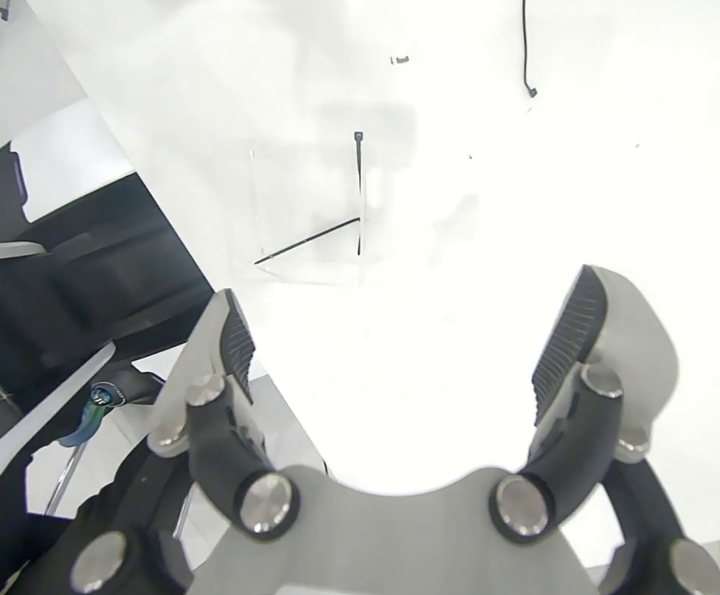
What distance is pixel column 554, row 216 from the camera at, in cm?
22.4 centimeters
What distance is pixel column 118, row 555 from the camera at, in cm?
7.0 centimeters
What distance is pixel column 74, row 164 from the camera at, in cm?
60.7 centimeters
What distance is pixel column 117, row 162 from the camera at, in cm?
58.7 centimeters
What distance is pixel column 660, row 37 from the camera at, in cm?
17.0 centimeters
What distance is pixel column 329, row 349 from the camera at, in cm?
30.3 centimeters
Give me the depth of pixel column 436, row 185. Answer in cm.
23.1 centimeters
